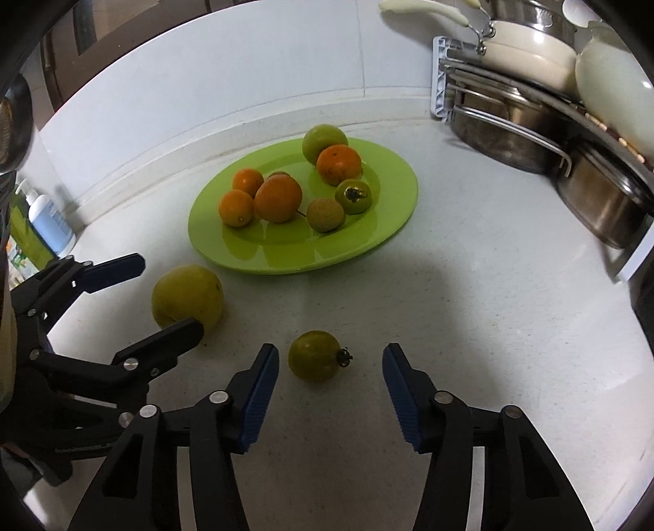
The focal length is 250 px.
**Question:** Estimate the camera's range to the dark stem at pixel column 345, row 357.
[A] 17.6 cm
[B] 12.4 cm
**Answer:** [B] 12.4 cm

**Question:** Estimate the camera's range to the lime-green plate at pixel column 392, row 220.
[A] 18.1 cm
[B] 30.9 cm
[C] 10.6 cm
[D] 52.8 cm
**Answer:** [A] 18.1 cm

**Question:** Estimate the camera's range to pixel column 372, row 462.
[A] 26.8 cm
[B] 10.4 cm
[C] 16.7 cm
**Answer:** [B] 10.4 cm

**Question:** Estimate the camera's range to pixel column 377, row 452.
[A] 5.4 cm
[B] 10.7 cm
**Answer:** [B] 10.7 cm

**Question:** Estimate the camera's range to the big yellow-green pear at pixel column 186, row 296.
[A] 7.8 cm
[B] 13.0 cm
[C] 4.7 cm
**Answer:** [B] 13.0 cm

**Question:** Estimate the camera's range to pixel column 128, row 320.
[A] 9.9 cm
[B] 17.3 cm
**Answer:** [B] 17.3 cm

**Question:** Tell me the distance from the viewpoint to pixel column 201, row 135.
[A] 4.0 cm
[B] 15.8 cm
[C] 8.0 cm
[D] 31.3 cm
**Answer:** [D] 31.3 cm

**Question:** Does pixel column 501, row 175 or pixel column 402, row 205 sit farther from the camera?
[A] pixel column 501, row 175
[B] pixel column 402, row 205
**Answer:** [A] pixel column 501, row 175

